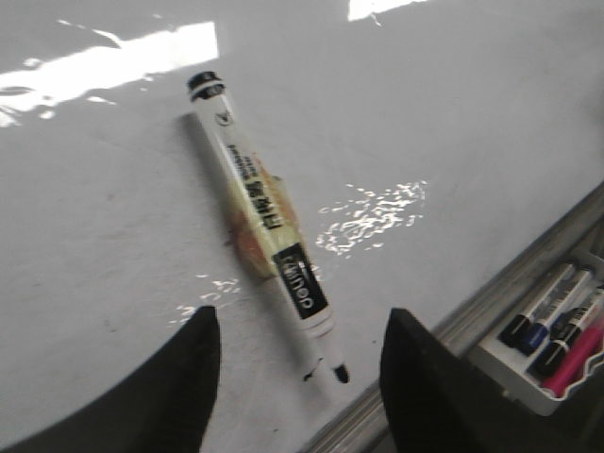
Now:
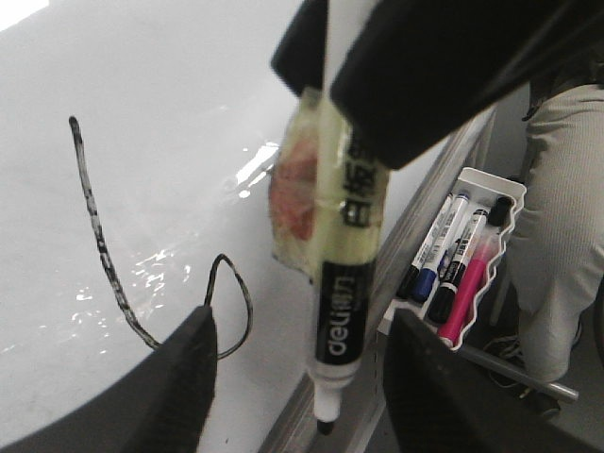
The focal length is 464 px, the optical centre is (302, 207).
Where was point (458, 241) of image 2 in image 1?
[576, 308]
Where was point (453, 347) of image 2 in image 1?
[556, 398]
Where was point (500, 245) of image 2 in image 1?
out of view
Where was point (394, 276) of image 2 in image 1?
[527, 280]
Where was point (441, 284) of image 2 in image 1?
[552, 340]
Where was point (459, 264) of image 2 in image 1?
[574, 327]
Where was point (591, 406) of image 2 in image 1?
out of view
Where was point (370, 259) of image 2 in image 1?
moved
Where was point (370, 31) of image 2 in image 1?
out of view
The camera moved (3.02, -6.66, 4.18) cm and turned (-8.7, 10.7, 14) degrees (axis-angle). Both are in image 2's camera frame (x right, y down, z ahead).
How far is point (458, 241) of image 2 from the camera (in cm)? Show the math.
Match in image 1: (576, 308)
Lens distortion: small
Corrected for the turn = (576, 308) rotated by (8.7, -10.7, -14) degrees = (474, 179)
Shift in y = 179 - 241 = -62 px
Pixels from centre = 179 - 207 = -28 px
Depth = (focal length × move down - pixels from centre × move ahead) / shift = (464 × (-6.66) - (-28) × 4.18) / (-62) = (-3090.24 - (-117.04)) / (-62) = -2973.2 / (-62) = 48.0 cm
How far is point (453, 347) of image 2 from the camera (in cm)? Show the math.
Match in image 1: (556, 398)
Lens distortion: small
Corrected for the turn = (556, 398) rotated by (8.7, -10.7, -14) degrees = (471, 260)
Shift in y = 260 - 347 = -87 px
Pixels from centre = 260 - 207 = 53 px
Depth = (focal length × move down - pixels from centre × move ahead) / shift = (464 × (-6.66) - 53 × 4.18) / (-87) = (-3090.24 - 221.54) / (-87) = -3311.78 / (-87) = 38.1 cm
